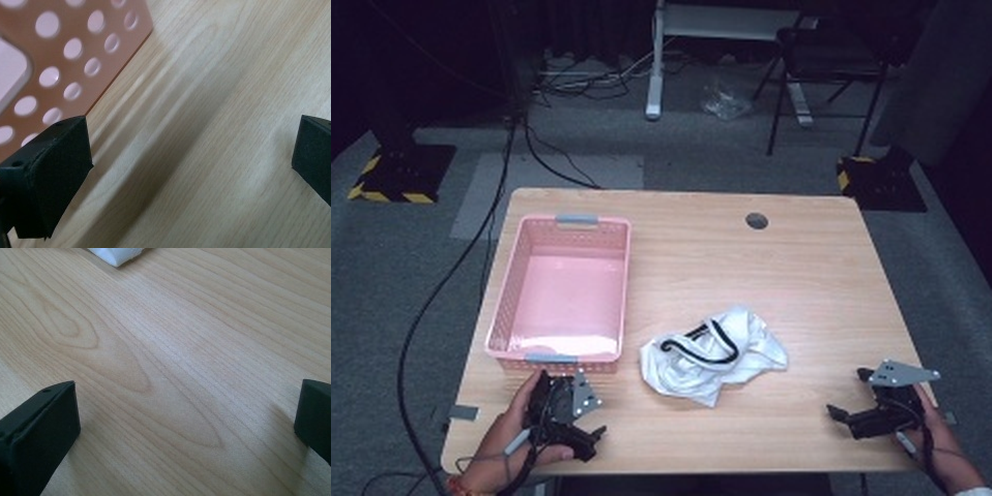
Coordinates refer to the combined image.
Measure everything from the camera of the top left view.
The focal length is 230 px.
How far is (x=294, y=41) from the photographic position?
0.11 meters

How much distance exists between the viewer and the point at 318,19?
0.369ft

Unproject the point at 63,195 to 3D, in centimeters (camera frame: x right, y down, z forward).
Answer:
(-3.4, 2.4, 7.6)

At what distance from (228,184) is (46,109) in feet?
0.29

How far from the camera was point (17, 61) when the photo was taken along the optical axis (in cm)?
7.7

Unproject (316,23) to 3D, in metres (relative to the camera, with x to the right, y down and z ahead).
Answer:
(0.078, -0.052, 0.112)

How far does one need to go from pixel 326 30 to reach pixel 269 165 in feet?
0.25

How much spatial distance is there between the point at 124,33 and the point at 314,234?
125 mm

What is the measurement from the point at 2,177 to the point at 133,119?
70mm

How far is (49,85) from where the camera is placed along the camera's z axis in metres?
0.10

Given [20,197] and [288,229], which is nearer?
[20,197]

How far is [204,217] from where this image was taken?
0.10 meters

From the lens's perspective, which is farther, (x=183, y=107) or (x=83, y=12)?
(x=183, y=107)

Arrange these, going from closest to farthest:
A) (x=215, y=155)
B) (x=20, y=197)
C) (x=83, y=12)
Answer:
(x=20, y=197) < (x=83, y=12) < (x=215, y=155)

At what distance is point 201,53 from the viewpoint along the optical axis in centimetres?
12.3

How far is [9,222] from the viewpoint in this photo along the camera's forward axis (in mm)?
63

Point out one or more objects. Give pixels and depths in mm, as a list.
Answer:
- basket wall (78, 57): 99 mm

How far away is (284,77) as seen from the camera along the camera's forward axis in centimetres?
10.9
